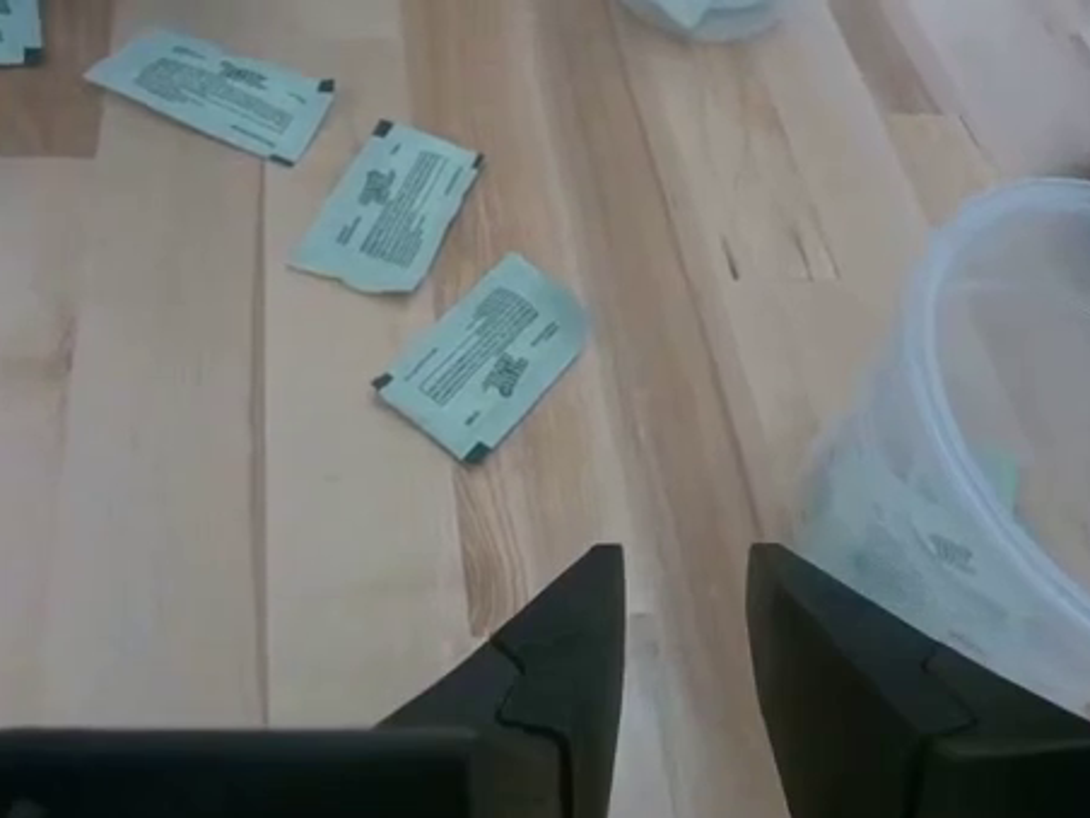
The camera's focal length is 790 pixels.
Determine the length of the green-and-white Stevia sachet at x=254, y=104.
65 mm
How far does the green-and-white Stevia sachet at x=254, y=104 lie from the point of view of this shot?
236 mm
